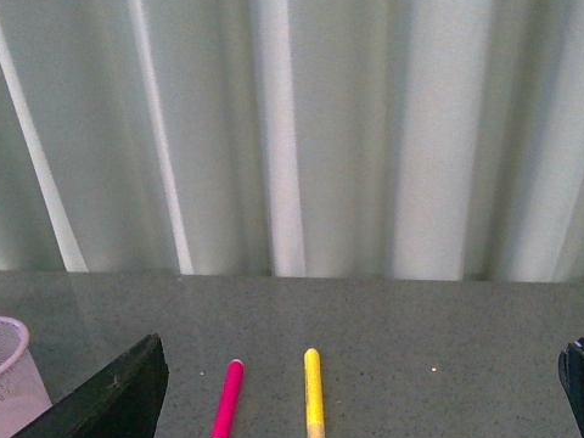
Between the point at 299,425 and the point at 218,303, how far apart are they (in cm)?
22.1

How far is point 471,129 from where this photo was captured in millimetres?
528

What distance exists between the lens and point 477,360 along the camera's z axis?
493 millimetres

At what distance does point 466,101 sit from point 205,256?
38.4 centimetres

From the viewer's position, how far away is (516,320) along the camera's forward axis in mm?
549

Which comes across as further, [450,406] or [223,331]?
[223,331]

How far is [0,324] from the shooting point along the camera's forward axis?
16.79 inches

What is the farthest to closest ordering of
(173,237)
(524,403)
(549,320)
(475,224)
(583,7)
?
(173,237)
(475,224)
(549,320)
(583,7)
(524,403)

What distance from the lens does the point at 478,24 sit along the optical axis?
47.4cm

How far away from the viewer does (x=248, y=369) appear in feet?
1.64

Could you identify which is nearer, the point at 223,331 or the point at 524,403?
the point at 524,403

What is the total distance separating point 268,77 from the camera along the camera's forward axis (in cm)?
53.7

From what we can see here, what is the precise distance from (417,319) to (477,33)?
1.034 feet

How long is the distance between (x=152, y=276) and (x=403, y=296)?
1.114ft

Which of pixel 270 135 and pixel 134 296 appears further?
pixel 134 296

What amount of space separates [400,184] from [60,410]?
55.7 centimetres

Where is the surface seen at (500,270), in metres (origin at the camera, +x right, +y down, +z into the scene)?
(0.290, 0.072, 0.655)

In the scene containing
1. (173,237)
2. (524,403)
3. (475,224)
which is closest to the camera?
(524,403)

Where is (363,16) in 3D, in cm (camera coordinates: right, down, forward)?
(7.6, -21.6, 52.2)

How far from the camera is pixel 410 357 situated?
0.50 metres

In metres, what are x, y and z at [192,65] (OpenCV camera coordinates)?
(-0.110, -0.171, 0.554)

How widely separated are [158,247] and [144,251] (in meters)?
0.03

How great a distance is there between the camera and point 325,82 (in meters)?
0.54
